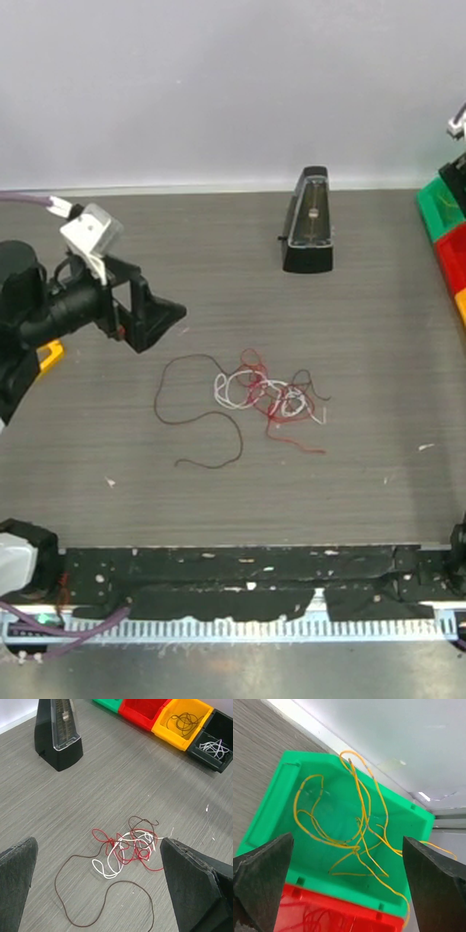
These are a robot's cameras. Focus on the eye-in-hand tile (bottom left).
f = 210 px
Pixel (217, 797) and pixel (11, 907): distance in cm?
61.1cm
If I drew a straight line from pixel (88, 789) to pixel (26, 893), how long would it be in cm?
42.2cm
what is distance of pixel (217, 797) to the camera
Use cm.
60.2cm
